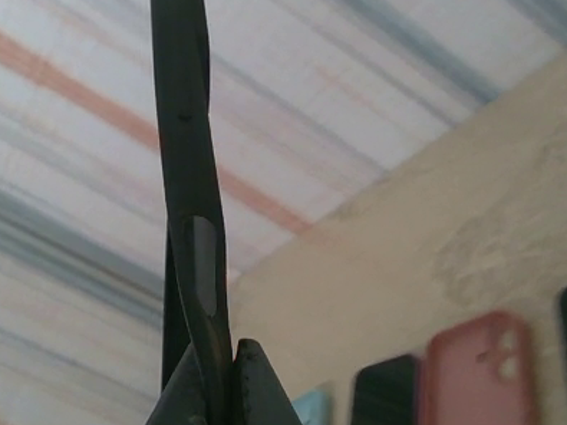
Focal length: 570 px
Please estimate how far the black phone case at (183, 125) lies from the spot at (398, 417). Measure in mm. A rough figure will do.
about 341 mm
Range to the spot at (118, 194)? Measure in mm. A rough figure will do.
about 705 mm
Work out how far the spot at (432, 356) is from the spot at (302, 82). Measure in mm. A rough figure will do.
about 261 mm
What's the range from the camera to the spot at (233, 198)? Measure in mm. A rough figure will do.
about 668 mm
